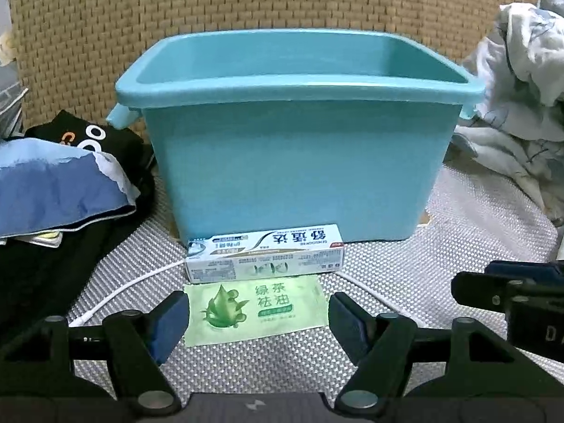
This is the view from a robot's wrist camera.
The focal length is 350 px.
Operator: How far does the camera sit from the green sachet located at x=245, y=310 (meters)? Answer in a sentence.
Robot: The estimated depth of the green sachet located at x=245, y=310 from the camera is 0.247 meters.
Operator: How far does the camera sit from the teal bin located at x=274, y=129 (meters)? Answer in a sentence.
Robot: The estimated depth of the teal bin located at x=274, y=129 from the camera is 0.219 meters.
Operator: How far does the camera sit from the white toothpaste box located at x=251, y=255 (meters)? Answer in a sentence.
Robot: The estimated depth of the white toothpaste box located at x=251, y=255 from the camera is 0.261 meters.
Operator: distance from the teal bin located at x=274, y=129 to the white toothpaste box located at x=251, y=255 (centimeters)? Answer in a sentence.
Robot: The real-world distance between the teal bin located at x=274, y=129 and the white toothpaste box located at x=251, y=255 is approximately 9.6 centimeters.
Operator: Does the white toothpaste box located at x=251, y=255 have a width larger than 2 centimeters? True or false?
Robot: true
